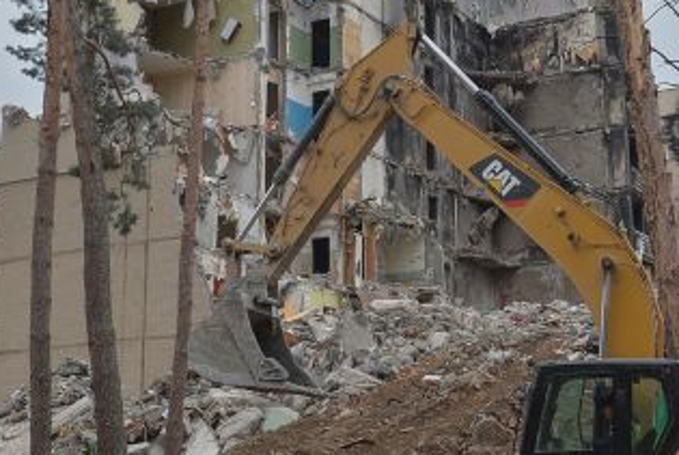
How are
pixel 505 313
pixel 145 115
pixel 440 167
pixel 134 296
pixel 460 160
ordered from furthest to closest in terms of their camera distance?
pixel 440 167 > pixel 134 296 > pixel 505 313 > pixel 145 115 > pixel 460 160

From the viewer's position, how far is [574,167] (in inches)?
2326

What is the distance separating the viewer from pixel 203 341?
16.4 m

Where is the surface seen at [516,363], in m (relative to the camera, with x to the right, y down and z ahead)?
(2.33, 1.79, 17.63)

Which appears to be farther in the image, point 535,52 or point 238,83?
point 535,52

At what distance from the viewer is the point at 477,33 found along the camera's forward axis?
61108 millimetres

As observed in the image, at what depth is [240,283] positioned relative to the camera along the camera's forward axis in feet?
54.5

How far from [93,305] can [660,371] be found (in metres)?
8.98

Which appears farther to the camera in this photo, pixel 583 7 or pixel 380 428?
pixel 583 7

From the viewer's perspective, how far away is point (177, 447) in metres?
17.0

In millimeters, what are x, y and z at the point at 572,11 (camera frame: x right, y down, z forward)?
(10632, -9870, 60335)

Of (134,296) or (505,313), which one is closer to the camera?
(505,313)

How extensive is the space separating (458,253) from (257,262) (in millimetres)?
37608

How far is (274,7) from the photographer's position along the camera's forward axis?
48207mm

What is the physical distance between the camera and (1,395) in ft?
141

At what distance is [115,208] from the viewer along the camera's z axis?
101ft

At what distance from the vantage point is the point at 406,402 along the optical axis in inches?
662

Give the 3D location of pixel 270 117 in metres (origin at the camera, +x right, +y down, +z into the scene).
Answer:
(-2.39, -3.86, 47.26)

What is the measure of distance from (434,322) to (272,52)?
23.2 meters

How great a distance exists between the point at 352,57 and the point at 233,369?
114ft

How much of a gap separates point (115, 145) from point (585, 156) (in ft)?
132

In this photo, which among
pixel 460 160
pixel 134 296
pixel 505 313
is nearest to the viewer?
pixel 460 160

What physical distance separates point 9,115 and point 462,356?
1053 inches
